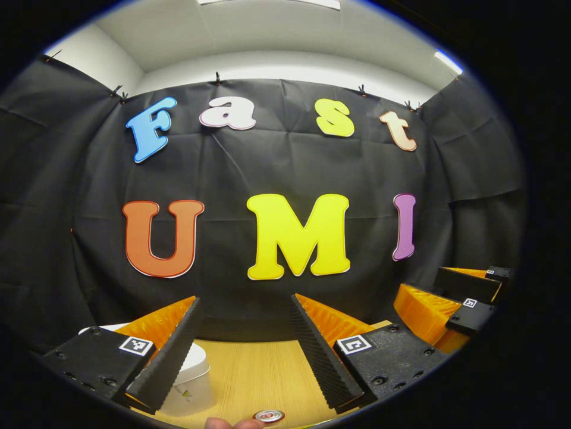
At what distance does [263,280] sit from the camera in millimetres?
549

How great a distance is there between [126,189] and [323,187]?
0.732m

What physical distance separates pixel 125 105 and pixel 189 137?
0.559m

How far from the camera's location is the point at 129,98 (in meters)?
0.566

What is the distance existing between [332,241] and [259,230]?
0.242 metres

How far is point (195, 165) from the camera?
590mm

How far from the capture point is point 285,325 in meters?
0.537

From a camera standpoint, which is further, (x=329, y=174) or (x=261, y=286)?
(x=329, y=174)

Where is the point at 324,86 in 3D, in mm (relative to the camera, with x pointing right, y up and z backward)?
(245, 755, -778)

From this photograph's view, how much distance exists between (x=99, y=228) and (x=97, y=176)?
251 mm

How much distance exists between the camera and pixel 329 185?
65.1cm

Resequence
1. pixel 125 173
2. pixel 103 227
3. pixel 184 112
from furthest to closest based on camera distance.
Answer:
pixel 184 112 > pixel 125 173 > pixel 103 227

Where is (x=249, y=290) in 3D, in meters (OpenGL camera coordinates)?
(-0.103, -0.265, -0.535)

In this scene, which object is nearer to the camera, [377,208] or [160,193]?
[160,193]

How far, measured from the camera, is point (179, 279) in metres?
0.502

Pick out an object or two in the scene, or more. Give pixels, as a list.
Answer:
- wooden table (257,369)
- red pop can (269,416)
- white desktop bin (194,375)

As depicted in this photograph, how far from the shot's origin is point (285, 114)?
0.691m

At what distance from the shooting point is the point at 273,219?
1.938 feet
